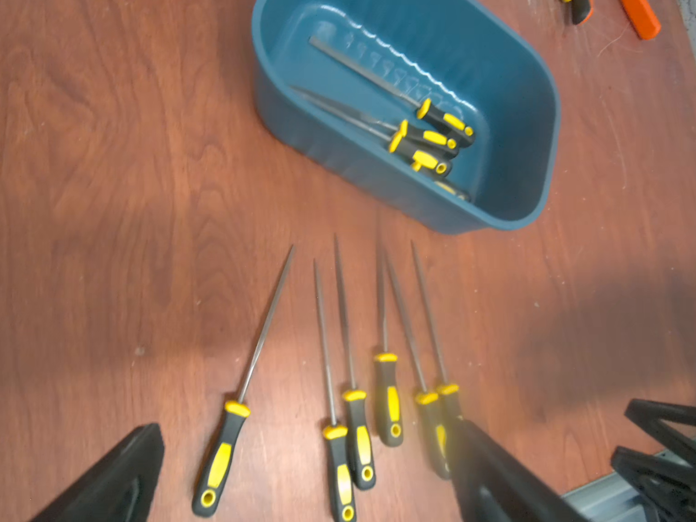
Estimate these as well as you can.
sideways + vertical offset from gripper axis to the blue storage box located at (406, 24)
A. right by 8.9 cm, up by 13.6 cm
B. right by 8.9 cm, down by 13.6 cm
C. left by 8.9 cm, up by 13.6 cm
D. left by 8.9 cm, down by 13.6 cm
A
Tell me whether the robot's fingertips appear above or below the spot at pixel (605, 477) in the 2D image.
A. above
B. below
A
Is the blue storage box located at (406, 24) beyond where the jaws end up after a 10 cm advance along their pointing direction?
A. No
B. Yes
B
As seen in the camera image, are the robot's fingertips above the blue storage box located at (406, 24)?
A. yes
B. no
B
